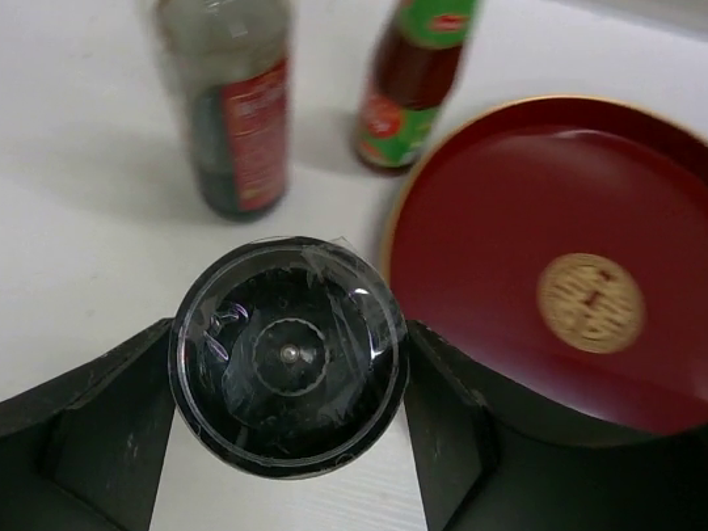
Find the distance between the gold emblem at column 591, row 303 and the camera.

Maybe 35 centimetres.

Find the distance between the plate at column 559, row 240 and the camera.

Maybe 36 centimetres.

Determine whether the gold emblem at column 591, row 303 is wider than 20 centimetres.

No

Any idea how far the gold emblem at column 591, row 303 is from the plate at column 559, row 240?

They're about 5 centimetres apart.

